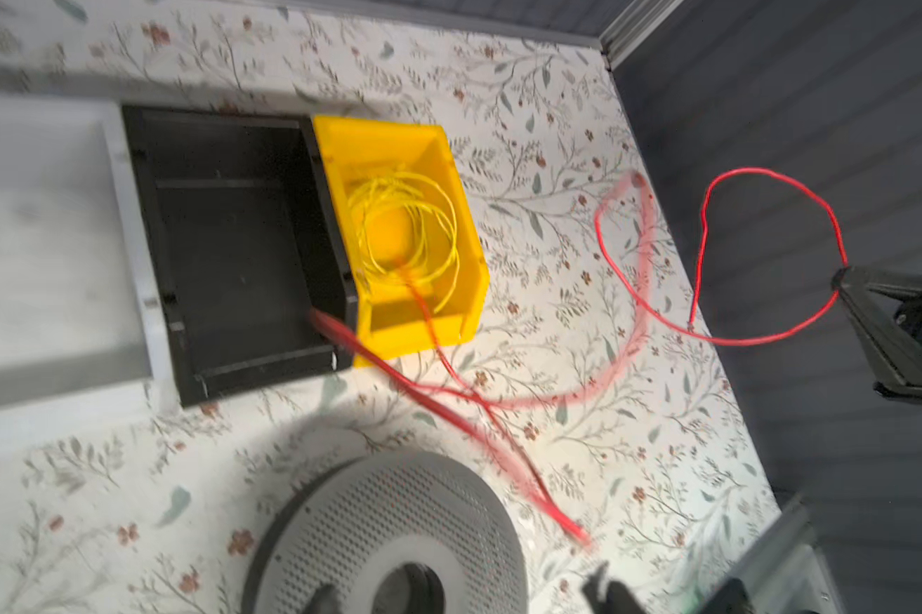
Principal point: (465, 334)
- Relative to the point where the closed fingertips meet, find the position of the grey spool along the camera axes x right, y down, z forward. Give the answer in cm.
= (-4.4, 7.2, 24.2)
